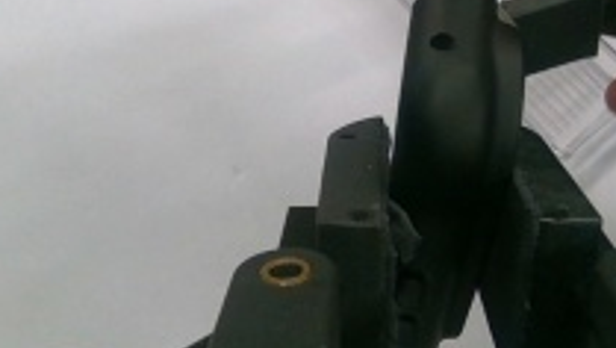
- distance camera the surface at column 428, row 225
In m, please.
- 0.089 metres.
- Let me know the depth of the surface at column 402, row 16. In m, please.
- 0.377 metres.
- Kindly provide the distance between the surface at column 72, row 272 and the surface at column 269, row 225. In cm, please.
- 8.1 centimetres.
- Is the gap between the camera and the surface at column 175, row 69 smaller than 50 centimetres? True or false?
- True.
